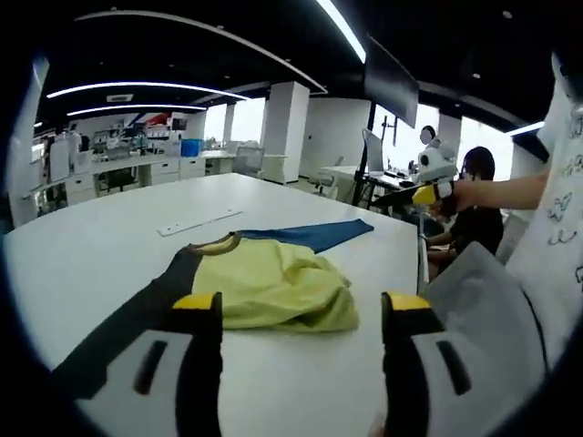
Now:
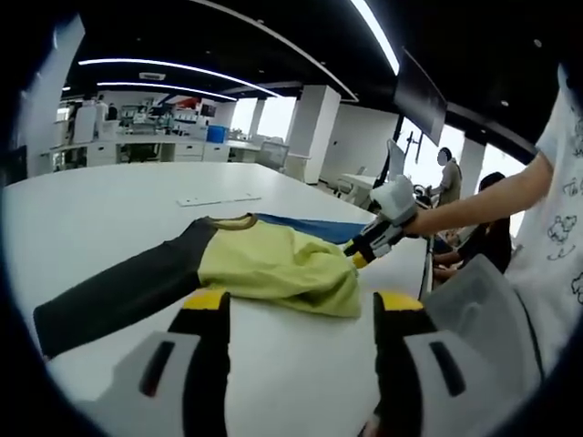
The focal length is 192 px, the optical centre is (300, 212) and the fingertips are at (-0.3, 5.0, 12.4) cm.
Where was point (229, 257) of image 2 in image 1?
[217, 286]
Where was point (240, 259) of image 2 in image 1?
[230, 286]
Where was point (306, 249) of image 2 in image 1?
[295, 265]
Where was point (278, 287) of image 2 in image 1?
[272, 313]
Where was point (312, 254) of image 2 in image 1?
[302, 269]
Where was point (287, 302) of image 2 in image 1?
[283, 325]
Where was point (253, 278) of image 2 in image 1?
[246, 308]
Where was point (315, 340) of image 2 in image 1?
[317, 360]
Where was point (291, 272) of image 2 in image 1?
[283, 294]
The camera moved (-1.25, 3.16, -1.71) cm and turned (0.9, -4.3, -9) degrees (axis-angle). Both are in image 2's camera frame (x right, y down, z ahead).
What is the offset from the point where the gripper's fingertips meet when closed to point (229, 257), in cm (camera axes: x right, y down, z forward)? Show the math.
Same point in image 1: (217, 286)
Lens distortion: too large to triangulate
Estimated depth ≈ 31.9 cm
Right of the camera ≈ -12.7 cm
Down from the camera ≈ 8.0 cm
Offset = (right, down, depth) − fingertips = (-12.7, 8.0, 31.9) − (-0.3, 5.0, 12.4) = (-12.4, 3.0, 19.5) cm
Between the fingers? no
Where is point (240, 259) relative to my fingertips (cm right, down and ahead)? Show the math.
Same point in image 1: (230, 286)
Lens distortion: too large to triangulate
Estimated depth ≈ 32.4 cm
Right of the camera ≈ -10.6 cm
Down from the camera ≈ 8.3 cm
Offset = (right, down, depth) − fingertips = (-10.6, 8.3, 32.4) − (-0.3, 5.0, 12.4) = (-10.3, 3.3, 20.0) cm
Between the fingers? no
